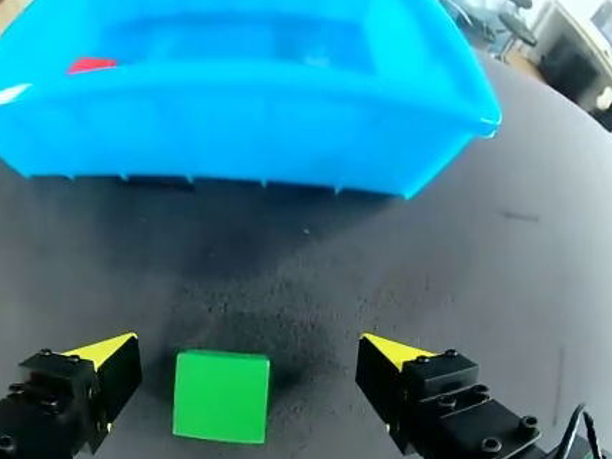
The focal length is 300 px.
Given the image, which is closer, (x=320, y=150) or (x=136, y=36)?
(x=320, y=150)

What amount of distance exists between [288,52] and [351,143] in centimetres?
11.0

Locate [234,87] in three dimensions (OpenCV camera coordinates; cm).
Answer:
(-1.8, -3.9, 7.5)

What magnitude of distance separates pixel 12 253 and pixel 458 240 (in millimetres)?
239

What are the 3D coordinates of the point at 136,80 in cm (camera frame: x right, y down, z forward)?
(-4.6, -4.3, 6.8)

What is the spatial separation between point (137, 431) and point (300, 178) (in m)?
0.134

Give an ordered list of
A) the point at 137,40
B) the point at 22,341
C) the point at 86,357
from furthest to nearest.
the point at 137,40, the point at 22,341, the point at 86,357

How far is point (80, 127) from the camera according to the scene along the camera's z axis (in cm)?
8.5

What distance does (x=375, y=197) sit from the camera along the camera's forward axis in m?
0.145

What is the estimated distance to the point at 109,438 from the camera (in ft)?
0.284

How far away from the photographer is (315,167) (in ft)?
0.406

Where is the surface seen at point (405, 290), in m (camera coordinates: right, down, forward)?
(0.046, 0.027, 0.132)

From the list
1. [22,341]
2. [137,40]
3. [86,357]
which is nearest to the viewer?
[86,357]

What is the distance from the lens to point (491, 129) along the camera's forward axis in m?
0.084

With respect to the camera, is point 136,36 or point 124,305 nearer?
point 124,305

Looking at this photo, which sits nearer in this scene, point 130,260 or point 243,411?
point 243,411

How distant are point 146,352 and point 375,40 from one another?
222 mm

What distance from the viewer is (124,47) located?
0.512 ft

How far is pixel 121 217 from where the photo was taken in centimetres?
12.3

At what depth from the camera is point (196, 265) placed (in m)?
0.121

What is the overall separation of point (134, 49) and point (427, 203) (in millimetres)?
210

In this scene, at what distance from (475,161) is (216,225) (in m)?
0.158

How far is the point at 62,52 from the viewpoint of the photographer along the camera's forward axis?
4.78 inches
